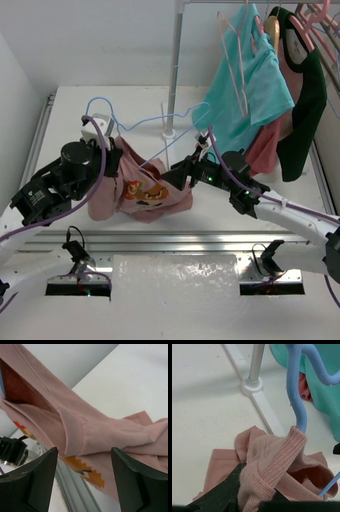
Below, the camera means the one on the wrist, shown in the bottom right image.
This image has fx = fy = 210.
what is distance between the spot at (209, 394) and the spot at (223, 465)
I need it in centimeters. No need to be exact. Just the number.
20
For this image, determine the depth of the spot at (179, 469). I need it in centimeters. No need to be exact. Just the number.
47
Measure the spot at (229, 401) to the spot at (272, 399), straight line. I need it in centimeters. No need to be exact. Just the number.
12
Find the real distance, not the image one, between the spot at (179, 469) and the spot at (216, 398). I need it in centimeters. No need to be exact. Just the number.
21
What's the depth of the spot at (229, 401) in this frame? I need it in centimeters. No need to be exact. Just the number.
56
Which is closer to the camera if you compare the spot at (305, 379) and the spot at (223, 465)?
spot at (223, 465)
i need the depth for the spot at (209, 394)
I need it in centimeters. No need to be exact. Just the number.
57
